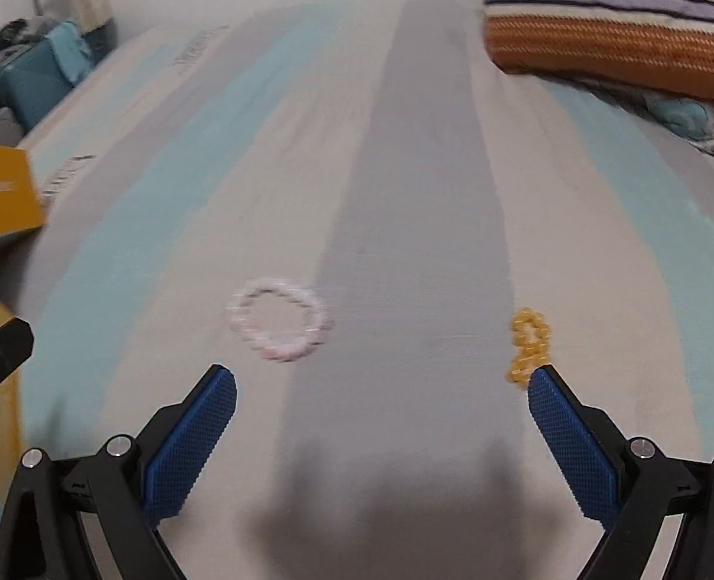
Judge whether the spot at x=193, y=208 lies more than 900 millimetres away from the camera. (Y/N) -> N
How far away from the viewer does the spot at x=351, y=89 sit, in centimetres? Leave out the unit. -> 50.0
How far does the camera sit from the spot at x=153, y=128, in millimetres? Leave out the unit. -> 503
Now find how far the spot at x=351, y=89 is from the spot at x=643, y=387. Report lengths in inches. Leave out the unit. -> 21.0
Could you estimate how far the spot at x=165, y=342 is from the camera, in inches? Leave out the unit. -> 10.0
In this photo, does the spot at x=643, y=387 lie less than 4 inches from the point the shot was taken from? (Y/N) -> N
